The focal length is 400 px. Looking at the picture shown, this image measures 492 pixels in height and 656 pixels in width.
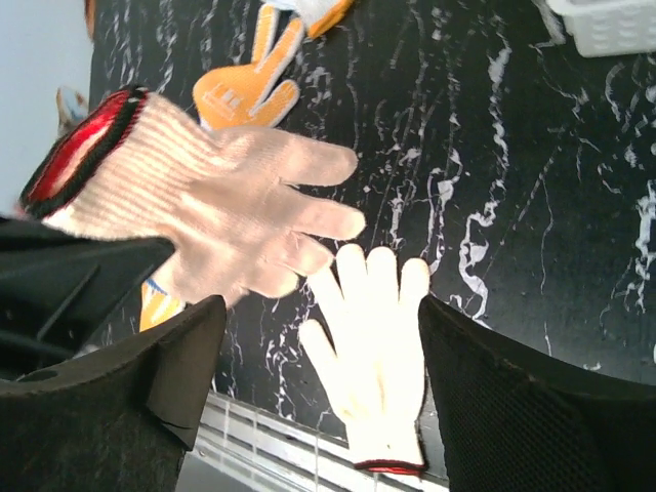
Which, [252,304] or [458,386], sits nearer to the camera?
[458,386]

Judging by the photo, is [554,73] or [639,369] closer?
[639,369]

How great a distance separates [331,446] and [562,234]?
0.984ft

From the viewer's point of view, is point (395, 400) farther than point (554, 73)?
Yes

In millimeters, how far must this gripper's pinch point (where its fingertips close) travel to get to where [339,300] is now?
264

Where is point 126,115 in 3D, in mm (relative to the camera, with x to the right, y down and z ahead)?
(-76, -51, 150)

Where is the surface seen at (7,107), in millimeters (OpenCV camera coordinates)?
(-556, -248, 689)

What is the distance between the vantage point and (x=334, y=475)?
16.29 inches

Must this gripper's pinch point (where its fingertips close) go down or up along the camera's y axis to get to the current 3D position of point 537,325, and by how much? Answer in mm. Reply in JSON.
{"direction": "down", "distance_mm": 39}

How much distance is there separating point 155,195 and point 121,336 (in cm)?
55.5

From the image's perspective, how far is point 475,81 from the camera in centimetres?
34.4

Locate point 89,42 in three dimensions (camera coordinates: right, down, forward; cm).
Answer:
(-47.6, -41.4, 79.2)

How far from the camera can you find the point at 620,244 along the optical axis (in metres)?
0.284

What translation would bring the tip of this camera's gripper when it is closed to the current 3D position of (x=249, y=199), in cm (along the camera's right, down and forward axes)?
(-4.0, -4.7, 6.5)

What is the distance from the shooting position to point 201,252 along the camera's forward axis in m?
0.218

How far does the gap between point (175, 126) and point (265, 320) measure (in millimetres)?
333

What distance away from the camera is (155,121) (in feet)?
0.522

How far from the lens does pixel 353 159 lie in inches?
9.68

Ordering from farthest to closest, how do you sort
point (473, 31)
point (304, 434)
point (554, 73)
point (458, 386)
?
point (304, 434) → point (473, 31) → point (554, 73) → point (458, 386)

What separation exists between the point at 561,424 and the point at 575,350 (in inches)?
11.22

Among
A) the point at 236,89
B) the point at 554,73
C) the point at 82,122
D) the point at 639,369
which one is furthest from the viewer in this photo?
the point at 236,89

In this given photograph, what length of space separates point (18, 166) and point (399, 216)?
70.8 centimetres

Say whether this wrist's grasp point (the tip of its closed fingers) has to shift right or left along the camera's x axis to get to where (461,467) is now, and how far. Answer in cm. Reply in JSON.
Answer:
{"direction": "right", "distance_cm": 3.6}

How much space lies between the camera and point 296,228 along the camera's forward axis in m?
0.237

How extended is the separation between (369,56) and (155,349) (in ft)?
1.281

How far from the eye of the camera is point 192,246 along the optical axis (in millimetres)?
214

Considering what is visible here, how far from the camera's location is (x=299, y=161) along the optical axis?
8.78 inches
